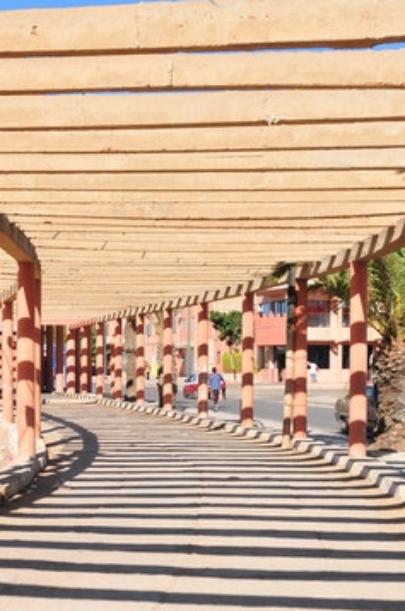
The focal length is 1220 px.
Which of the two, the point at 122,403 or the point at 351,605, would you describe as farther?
the point at 122,403

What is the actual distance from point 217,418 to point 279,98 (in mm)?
23046

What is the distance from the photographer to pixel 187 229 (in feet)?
46.9

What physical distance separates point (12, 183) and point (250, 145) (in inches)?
102

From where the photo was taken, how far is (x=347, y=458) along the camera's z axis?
16.5 metres

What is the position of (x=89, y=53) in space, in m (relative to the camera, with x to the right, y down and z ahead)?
(-0.56, -1.26, 6.21)

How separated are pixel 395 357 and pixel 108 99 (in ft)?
46.5

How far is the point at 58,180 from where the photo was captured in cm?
1078

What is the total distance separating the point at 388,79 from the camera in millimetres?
6962

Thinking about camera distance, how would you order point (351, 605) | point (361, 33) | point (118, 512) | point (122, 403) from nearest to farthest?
point (361, 33)
point (351, 605)
point (118, 512)
point (122, 403)

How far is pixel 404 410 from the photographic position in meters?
21.7

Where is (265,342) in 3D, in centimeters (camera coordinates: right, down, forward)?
(395, 231, 7643)

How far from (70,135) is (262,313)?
6747 cm

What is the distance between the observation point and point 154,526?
1050cm

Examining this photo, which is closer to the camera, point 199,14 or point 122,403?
point 199,14

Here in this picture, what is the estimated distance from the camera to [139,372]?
39776mm

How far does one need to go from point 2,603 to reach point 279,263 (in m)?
12.7

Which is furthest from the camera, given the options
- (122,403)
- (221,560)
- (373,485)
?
(122,403)

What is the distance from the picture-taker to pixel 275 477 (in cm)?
1534

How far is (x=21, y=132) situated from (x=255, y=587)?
3716 millimetres

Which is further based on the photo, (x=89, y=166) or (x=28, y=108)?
(x=89, y=166)

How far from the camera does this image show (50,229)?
14.4m

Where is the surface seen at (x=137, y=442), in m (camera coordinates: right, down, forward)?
(-1.18, 2.51, 22.15)
